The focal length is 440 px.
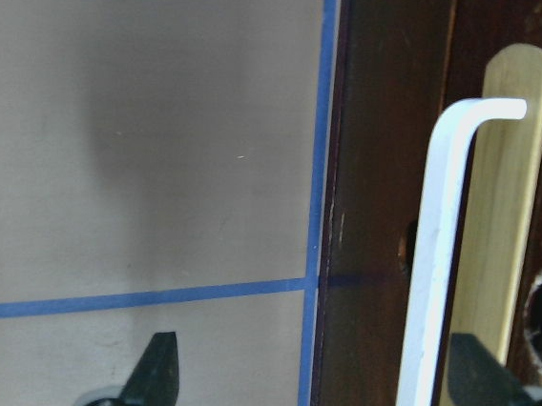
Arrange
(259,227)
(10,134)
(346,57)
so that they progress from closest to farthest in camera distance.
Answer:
(10,134), (346,57), (259,227)

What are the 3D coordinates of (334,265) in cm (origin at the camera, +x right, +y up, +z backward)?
(4.5, -4.5, -31.7)

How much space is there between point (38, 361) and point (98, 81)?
0.610 feet

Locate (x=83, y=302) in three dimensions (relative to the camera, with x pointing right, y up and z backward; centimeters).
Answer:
(-12.4, -6.6, -29.1)

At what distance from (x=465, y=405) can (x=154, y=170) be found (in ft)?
0.73

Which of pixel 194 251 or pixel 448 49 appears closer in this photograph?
pixel 448 49

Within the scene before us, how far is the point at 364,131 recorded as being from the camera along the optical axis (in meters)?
0.28

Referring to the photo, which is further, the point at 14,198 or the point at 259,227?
the point at 259,227

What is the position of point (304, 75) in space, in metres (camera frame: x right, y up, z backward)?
(0.024, 0.089, -0.311)

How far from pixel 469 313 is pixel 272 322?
0.582 ft

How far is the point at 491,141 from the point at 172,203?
0.20 metres

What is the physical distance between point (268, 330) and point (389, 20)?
23.0 cm

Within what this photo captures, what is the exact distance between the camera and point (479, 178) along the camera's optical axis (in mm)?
183

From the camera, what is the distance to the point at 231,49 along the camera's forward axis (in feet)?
0.95

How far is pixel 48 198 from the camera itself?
0.27 metres

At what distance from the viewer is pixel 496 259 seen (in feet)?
0.57

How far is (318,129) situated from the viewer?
1.051 ft

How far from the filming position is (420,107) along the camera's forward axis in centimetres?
22.7

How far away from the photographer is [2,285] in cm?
27.3

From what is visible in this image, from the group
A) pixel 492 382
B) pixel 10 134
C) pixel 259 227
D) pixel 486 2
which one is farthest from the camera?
pixel 259 227

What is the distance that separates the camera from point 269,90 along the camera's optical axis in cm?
30.4

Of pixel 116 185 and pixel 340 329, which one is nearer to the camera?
pixel 116 185

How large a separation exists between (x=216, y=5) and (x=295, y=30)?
5.6 cm
